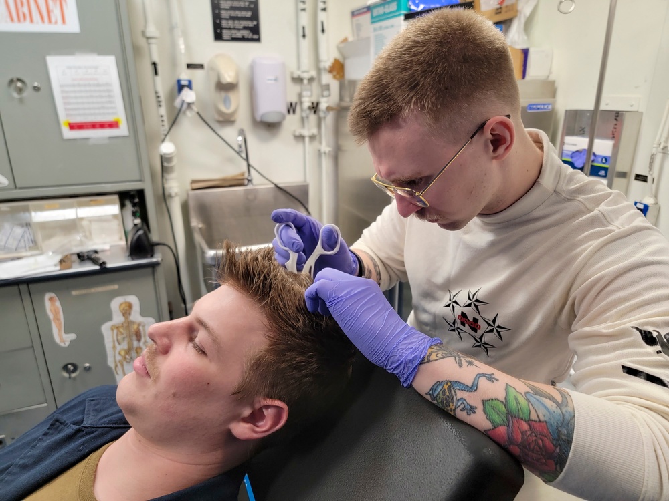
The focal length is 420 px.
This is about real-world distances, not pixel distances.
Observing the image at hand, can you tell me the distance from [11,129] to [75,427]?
143 cm

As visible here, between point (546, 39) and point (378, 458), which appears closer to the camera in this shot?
point (378, 458)

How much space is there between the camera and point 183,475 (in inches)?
38.8

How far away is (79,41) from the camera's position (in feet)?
6.04

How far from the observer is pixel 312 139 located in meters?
2.88

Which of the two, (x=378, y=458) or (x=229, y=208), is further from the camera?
(x=229, y=208)

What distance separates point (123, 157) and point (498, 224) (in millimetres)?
1767

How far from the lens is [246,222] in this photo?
9.09 feet

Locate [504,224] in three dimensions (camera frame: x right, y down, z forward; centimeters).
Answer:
(44, -7, 109)

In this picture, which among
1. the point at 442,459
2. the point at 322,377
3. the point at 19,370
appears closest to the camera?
the point at 442,459

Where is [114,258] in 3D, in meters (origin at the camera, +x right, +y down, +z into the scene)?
(-1.11, 0.04, 2.12)

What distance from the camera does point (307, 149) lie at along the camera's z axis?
2.83 m

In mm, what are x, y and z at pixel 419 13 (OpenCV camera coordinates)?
(382, -1074, 1903)

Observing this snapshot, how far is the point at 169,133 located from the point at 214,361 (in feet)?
6.45

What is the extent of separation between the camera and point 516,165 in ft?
3.33

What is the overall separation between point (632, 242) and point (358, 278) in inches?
23.2

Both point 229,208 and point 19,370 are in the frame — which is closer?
point 19,370

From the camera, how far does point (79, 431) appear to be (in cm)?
113

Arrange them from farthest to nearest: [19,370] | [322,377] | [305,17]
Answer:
[305,17]
[19,370]
[322,377]

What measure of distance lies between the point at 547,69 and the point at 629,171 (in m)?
0.74

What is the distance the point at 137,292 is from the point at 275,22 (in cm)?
178

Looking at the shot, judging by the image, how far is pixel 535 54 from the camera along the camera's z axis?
2.26 m

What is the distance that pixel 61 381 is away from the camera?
218 cm
